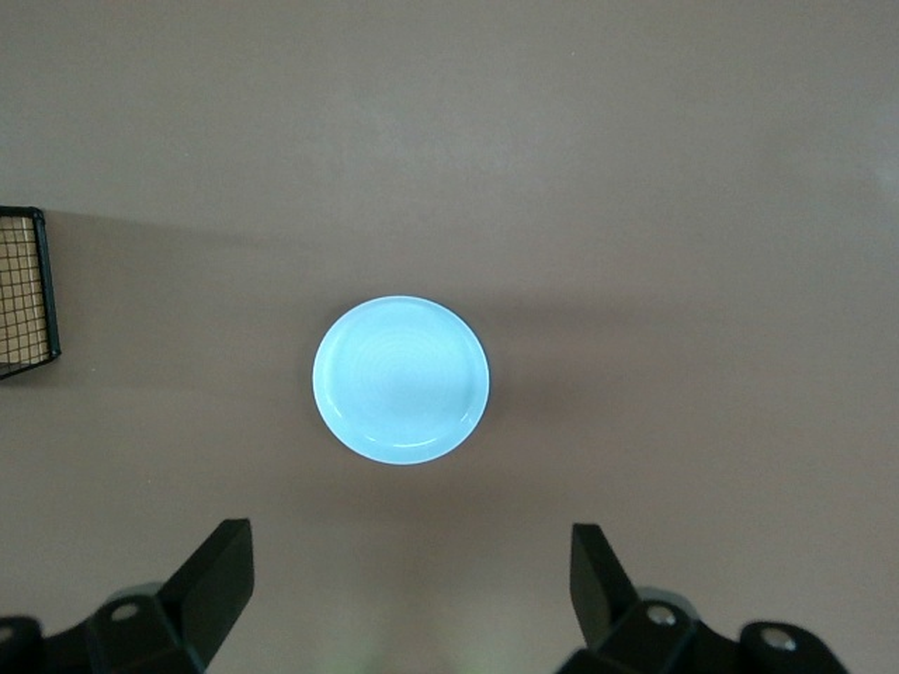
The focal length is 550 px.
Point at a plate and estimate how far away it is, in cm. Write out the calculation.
Pixel: (401, 372)
Endpoints: (313, 380), (488, 380)
Span in the image = 488 − 313 = 175 px
Physical span ≈ 18.6 cm
Distance from the camera = focal length × physical span / span in the image = 550 × 18.6 / 175 = 58.5 cm
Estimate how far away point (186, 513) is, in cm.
62.2
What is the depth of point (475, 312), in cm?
57.5
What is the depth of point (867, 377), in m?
0.595
